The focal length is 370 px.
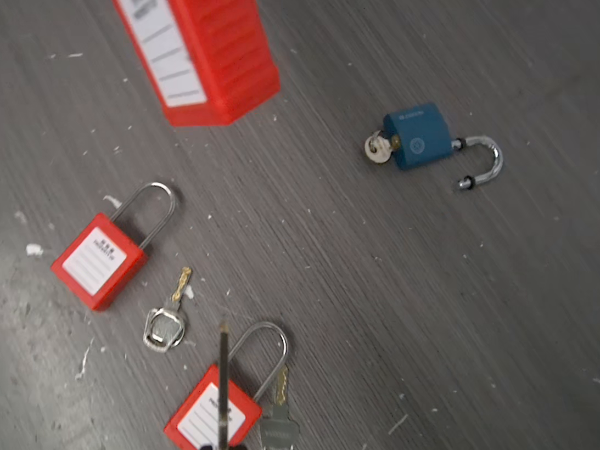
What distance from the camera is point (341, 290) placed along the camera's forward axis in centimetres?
25.4

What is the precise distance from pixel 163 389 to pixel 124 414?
2.7 centimetres

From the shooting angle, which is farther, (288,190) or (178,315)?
(288,190)

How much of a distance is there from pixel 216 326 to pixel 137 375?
0.188 feet

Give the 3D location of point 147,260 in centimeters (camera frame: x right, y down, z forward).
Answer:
(-10.1, 2.2, 22.8)

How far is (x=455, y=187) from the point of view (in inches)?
11.47

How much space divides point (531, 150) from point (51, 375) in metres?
0.361

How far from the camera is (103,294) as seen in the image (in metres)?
0.200

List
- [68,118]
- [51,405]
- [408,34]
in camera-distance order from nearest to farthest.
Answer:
1. [51,405]
2. [68,118]
3. [408,34]

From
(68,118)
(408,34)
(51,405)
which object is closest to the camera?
(51,405)

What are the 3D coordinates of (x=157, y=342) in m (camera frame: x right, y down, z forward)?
(-0.091, 0.070, 0.217)

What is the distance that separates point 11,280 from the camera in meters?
0.207

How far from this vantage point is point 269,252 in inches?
9.82

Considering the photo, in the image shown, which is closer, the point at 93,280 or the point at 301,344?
the point at 93,280

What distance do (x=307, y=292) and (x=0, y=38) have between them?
0.287 m

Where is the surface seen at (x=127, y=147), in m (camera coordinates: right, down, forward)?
(-0.123, -0.051, 0.246)

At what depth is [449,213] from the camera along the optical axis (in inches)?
11.23

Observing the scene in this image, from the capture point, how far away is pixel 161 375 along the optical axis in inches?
8.45

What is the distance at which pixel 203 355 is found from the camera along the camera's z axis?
22.3 centimetres

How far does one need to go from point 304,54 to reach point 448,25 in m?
0.115

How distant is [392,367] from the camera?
249 mm
